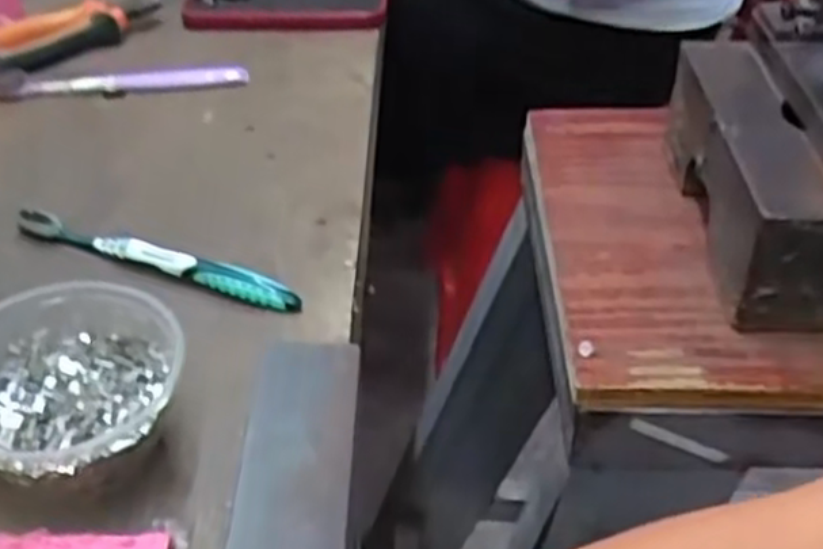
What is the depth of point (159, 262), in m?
0.548
